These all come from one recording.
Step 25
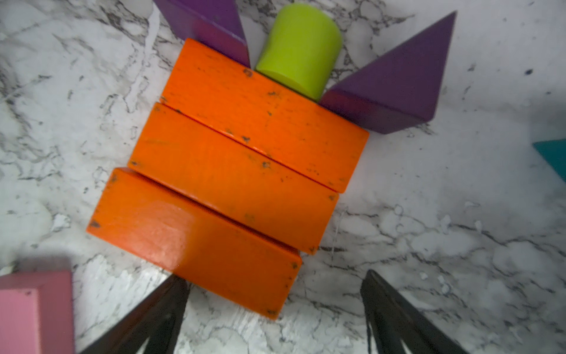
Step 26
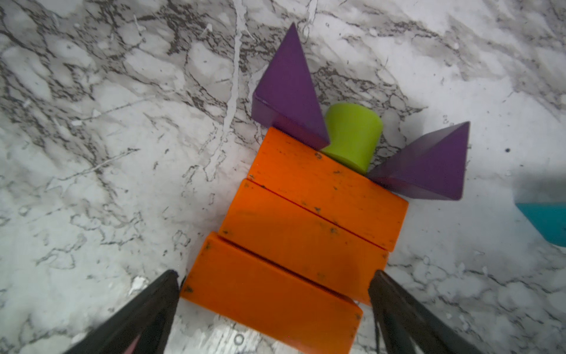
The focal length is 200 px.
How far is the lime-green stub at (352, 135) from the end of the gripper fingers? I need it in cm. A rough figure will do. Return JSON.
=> {"estimate_cm": 8}
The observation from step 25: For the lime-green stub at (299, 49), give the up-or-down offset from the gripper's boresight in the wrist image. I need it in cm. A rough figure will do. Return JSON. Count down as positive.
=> {"down_cm": -9}
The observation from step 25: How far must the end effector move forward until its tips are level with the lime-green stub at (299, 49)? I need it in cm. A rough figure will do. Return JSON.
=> {"estimate_cm": 3}
